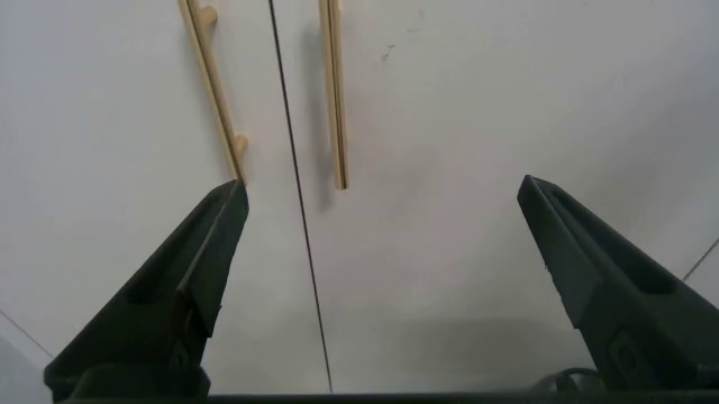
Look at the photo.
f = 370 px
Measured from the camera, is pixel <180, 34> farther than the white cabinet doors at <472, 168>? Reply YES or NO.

NO

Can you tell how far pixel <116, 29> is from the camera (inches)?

8.7 inches

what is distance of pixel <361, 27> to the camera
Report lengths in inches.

8.8 inches

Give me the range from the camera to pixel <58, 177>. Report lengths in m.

0.292 metres

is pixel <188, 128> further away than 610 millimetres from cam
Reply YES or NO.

NO

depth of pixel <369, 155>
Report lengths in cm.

28.6 centimetres

